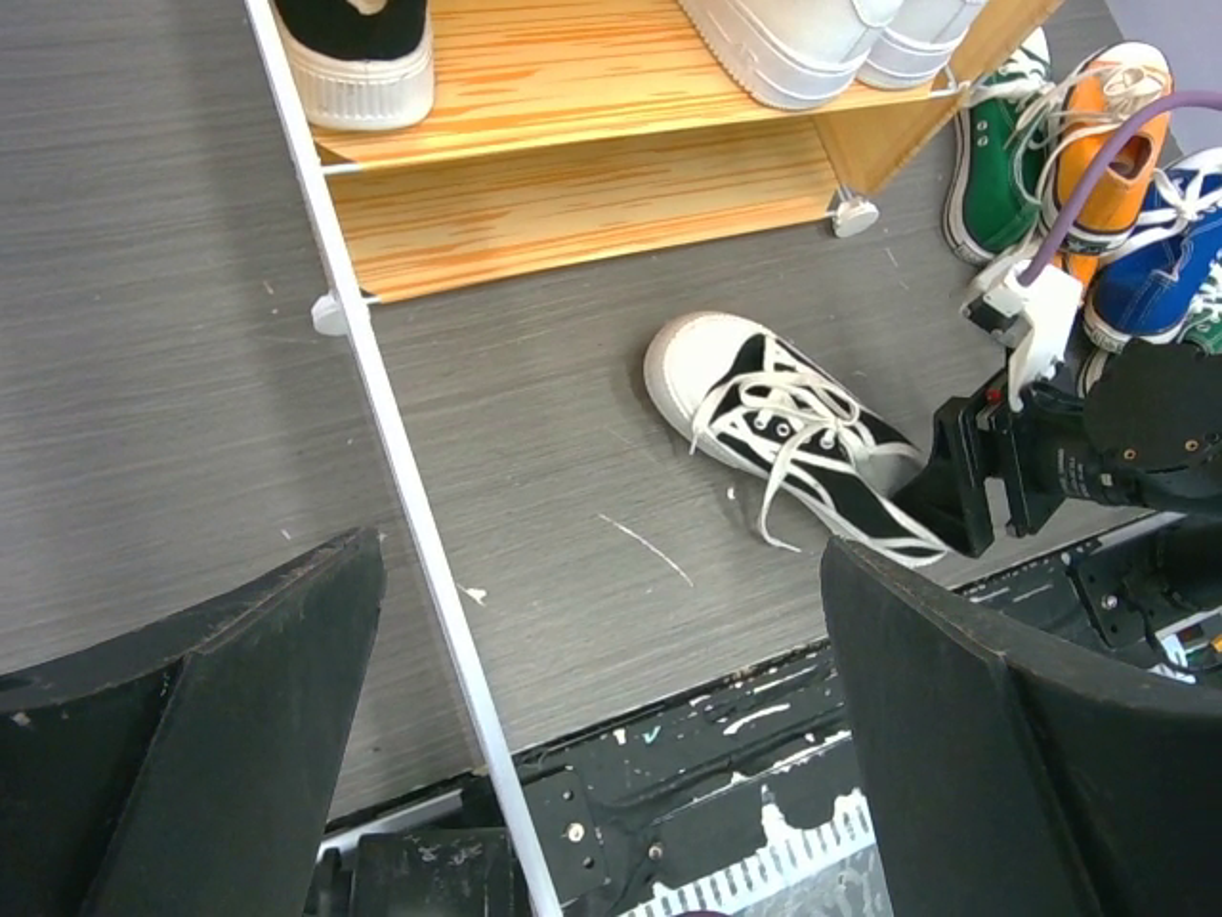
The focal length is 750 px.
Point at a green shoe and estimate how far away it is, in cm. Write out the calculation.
Location: (990, 214)
Edge pixels: (957, 140), (1044, 150)
Size in pixels = sqrt((1044 - 957)^2 + (150 - 140)^2) = 88 px
Physical size ≈ 7.2 cm
Distance = focal length * physical size / size in pixels = 750 * 7.2 / 88 = 61.4 cm
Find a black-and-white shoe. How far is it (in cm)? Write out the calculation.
Location: (753, 402)
Edge pixels: (654, 338), (924, 563)
Size in pixels = sqrt((924 - 654)^2 + (563 - 338)^2) = 351 px
Physical size ≈ 23.5 cm
Distance = focal length * physical size / size in pixels = 750 * 23.5 / 351 = 50.2 cm
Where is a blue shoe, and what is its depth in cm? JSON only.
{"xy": [1148, 281], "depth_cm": 56.8}
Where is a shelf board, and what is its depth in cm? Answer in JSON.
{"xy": [531, 71], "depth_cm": 40.2}
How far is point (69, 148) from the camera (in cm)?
48.5
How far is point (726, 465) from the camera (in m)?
0.536
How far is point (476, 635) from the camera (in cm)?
46.8
